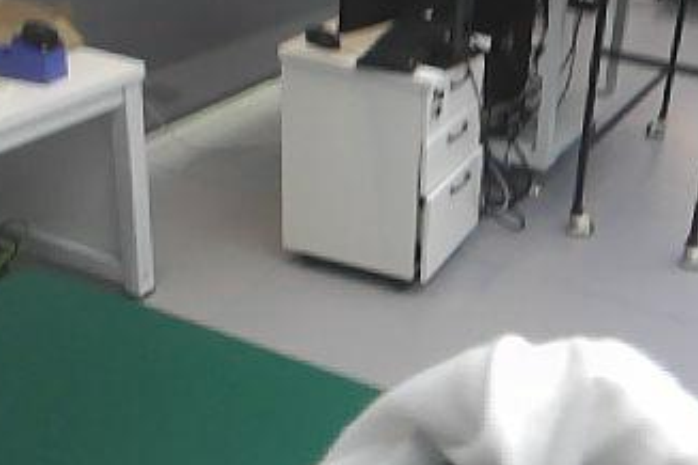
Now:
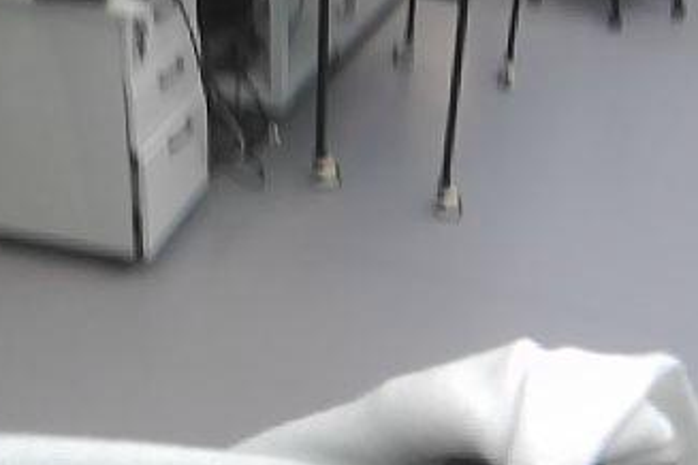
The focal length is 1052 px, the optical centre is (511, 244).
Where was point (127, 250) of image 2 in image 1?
[407, 274]
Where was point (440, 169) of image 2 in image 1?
[689, 227]
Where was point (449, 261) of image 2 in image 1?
[695, 307]
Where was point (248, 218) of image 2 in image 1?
[511, 253]
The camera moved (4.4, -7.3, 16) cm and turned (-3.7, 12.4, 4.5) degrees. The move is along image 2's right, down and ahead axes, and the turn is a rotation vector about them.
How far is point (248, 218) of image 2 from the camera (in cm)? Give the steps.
Match in image 1: (511, 253)
Lens distortion: small
Without the rotation = (511, 253) rotated by (3.7, -12.4, -4.5) degrees = (278, 193)
Shift in x = 278 - 248 = 30 px
Pixels from centre = 278 - 511 = -233 px
Depth = (focal length · move right - pixels from centre · move ahead) / shift = (1052 · 4.4 - (-233) · 16) / 30 = (4628.8 - (-3728)) / 30 = 8356.8 / 30 = 278.6 cm
